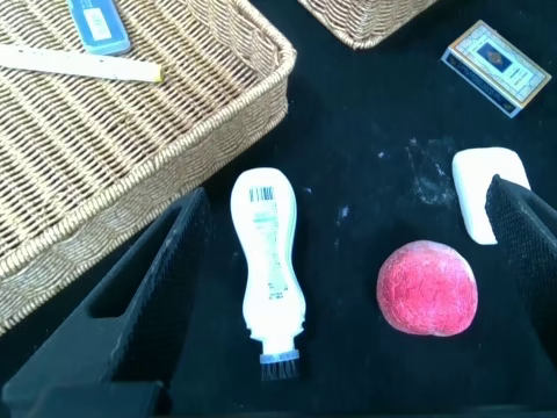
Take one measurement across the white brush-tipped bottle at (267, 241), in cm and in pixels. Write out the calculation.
Actual size ≈ 14.7 cm
Edge pixels: (259, 168), (283, 378)
Size in pixels = √((283 - 259)² + (378 - 168)²) = 211 px
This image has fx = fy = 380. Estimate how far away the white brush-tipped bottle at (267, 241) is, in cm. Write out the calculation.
Depth = focal length · actual size / size in pixels = 380 · 14.7 / 211 = 26.5 cm
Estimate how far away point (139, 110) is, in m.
0.314
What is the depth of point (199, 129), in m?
0.250
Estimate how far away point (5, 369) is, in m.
0.243
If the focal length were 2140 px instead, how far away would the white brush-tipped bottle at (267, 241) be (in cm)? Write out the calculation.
Depth = focal length · actual size / size in pixels = 2140 · 14.7 / 211 = 149.1 cm
